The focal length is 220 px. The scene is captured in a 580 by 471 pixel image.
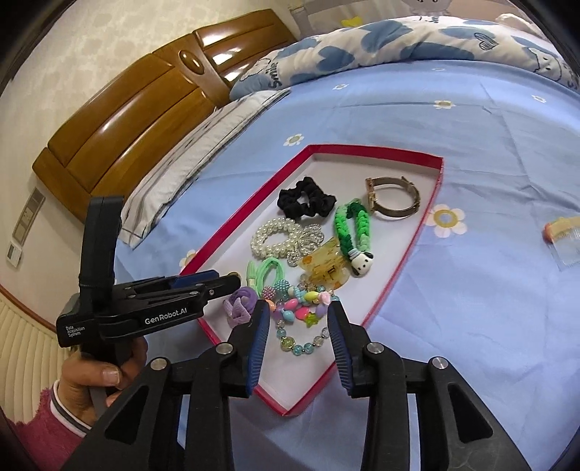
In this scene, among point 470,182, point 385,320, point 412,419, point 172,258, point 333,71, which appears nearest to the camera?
point 412,419

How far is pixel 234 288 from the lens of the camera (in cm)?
21.0

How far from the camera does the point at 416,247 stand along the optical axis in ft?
0.587

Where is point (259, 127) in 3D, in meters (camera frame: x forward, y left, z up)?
(0.572, 0.102, 0.350)

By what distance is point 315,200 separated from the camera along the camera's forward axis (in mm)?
236

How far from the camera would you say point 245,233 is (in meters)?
0.292

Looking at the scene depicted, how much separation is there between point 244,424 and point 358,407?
92 mm

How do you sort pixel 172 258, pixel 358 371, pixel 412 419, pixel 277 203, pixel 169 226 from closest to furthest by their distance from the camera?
pixel 358 371
pixel 412 419
pixel 277 203
pixel 172 258
pixel 169 226

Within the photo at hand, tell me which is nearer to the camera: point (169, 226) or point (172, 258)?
point (172, 258)

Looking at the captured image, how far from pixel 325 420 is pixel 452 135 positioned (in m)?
0.378

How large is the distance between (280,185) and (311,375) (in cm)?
25.3

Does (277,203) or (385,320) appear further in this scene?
(277,203)

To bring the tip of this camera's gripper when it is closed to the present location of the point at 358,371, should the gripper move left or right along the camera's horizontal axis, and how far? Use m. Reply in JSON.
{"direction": "right", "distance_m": 0.022}

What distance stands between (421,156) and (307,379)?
0.849 ft

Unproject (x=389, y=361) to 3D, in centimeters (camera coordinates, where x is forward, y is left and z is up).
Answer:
(6.8, -3.4, -4.1)

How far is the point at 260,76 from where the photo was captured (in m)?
0.736

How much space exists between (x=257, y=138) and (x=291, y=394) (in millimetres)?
555

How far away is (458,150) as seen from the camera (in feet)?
0.715

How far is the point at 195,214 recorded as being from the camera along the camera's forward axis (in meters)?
0.410

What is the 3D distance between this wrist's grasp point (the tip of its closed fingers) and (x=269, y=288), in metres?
0.070

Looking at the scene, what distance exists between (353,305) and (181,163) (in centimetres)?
60.0

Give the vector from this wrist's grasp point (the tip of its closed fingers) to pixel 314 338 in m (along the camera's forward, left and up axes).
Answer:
(0.036, -0.015, -0.034)

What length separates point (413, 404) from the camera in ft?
0.349

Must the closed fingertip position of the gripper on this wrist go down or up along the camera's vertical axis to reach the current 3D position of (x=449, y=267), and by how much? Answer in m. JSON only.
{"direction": "up", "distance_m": 0.021}

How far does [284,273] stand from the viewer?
0.224m

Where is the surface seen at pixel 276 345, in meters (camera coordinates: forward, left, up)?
(0.178, 0.016, -0.083)

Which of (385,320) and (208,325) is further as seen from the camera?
(208,325)
